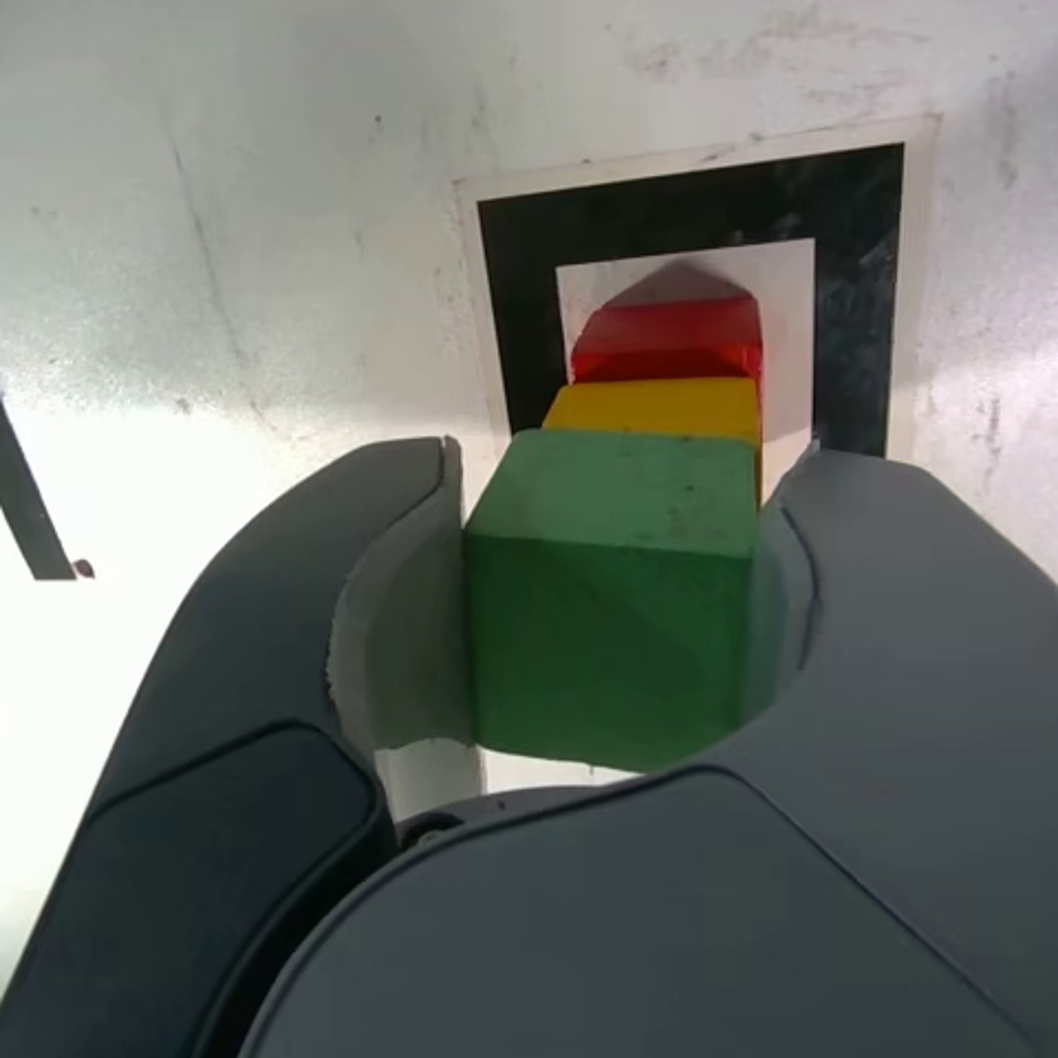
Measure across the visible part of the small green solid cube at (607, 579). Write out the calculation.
Real size ≈ 4.8 cm
Opposite edges: (598, 764), (615, 433)
Size in pixels = √((615 - 598)² + (764 - 433)²) = 331 px
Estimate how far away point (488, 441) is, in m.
0.244
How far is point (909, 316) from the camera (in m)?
0.201
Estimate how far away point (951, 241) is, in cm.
19.2
